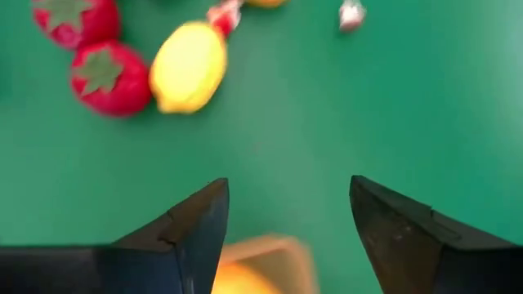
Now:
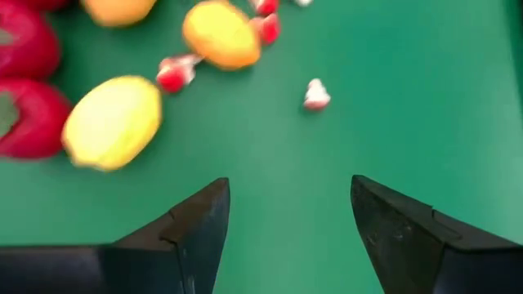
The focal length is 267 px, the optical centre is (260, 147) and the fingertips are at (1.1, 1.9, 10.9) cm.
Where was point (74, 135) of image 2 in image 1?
[164, 80]
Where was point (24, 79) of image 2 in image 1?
[107, 41]
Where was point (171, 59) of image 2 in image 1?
[217, 6]
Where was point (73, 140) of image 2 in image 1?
[163, 84]
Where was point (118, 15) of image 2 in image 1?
out of view
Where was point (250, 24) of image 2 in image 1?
out of view
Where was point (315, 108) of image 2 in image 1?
[349, 29]
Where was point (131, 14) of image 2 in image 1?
out of view
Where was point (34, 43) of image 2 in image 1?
[105, 6]
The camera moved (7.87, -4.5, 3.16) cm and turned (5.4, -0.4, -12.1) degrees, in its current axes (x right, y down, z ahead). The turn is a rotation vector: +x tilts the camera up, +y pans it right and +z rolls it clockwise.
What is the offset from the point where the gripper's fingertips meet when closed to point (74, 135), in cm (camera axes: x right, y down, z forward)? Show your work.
In image 1: (164, 80)
Lens distortion: small
With the camera's turn undone = (164, 80) rotated by (-5.4, 0.4, 12.1) degrees = (181, 88)
Parallax in x = 181 - 74 = 107 px
Pixels from centre = 181 - 260 = -79 px
Depth = (focal length * move right - pixels from centre * move ahead) / parallax = (267 * 7.87 - (-79) * 3.16) / 107 = (2101.29 - (-249.64)) / 107 = 2350.93 / 107 = 22.0 cm
Right of the camera ≈ -15.5 cm
Down from the camera ≈ -1.1 cm
Offset = (right, down, depth) - fingertips = (-15.5, -1.1, 22.0) - (1.1, 1.9, 10.9) = (-16.6, -3.0, 11.1) cm
Between the fingers? no
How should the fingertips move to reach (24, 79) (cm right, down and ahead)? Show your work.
In image 1: (107, 41)
Lens distortion: small
With the camera's turn undone = (107, 41) rotated by (-5.4, 0.4, 12.1) degrees = (137, 41)
Parallax in x = 137 - 24 = 113 px
Pixels from centre = 137 - 260 = -123 px
Depth = (focal length * move right - pixels from centre * move ahead) / parallax = (267 * 7.87 - (-123) * 3.16) / 113 = (2101.29 - (-388.68)) / 113 = 2489.97 / 113 = 22.0 cm
Right of the camera ≈ -19.8 cm
Down from the camera ≈ -5.7 cm
Offset = (right, down, depth) - fingertips = (-19.8, -5.7, 22.0) - (1.1, 1.9, 10.9) = (-20.9, -7.6, 11.1) cm
Between the fingers? no
